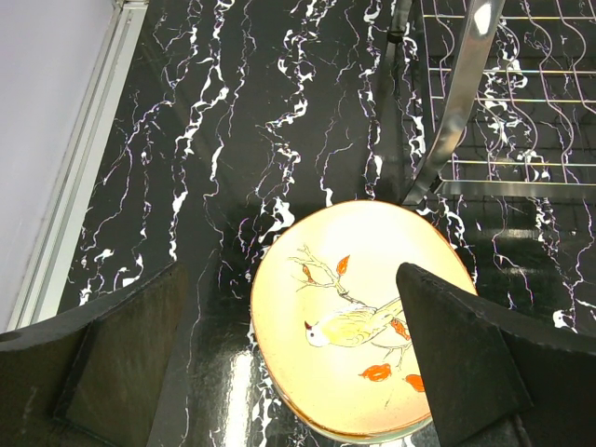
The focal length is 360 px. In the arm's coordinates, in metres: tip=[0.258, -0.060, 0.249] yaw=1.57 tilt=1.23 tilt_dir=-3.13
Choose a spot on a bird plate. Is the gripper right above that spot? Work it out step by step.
Bird plate: at (331, 332)
Going straight down, the gripper lands at: (304, 324)
Error right in the picture ≈ 0.025 m
Error up in the picture ≈ -0.007 m
Picture right, in the arm's axes = (cos(yaw), sin(yaw)) = (cos(1.57), sin(1.57)) = (0.001, 1.000)
Picture up, in the arm's axes = (-sin(yaw), cos(yaw)) = (-1.000, 0.001)
Move = error right · picture right + error up · picture up = 0.025 · (0.001, 1.000) + (-0.007) · (-1.000, 0.001) = (0.007, 0.025) m
Goal = tip + move = (0.258, -0.060) + (0.007, 0.025) = (0.265, -0.035) m
Length of the move = √(0.007² + 0.025²) = 0.026 m
Lined up (within 0.02 m)? 0.026 ≥ 0.02, so no
